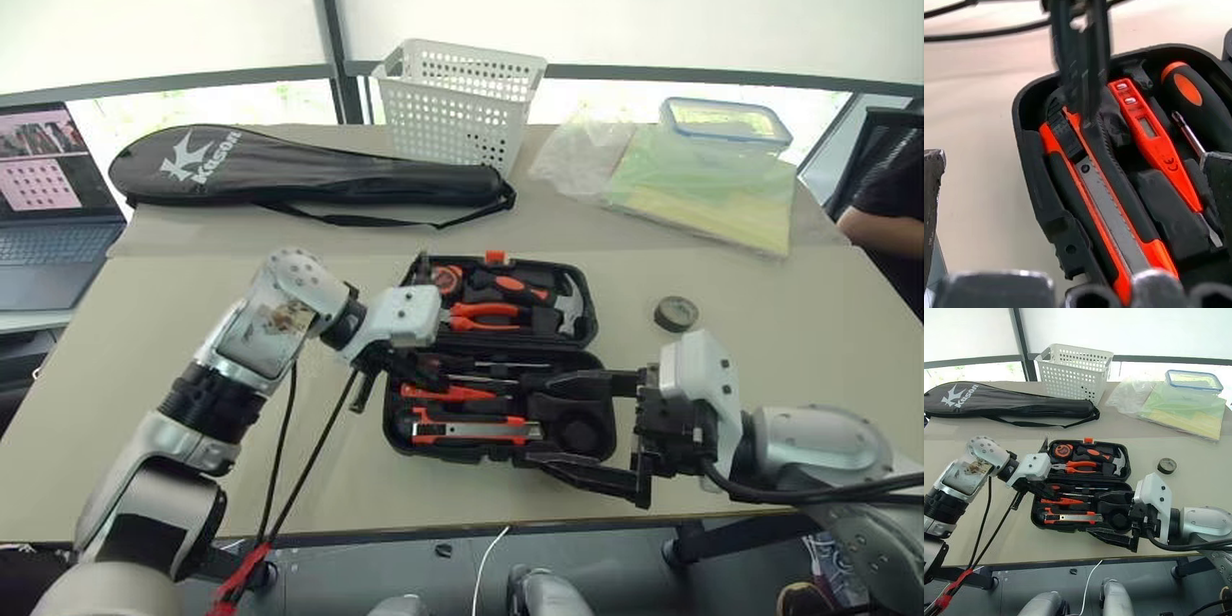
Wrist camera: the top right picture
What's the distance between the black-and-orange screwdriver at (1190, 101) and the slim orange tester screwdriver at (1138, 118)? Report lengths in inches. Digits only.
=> 1.3
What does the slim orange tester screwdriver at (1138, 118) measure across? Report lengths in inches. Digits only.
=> 0.7
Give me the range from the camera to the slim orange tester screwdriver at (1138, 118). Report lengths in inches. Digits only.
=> 10.0
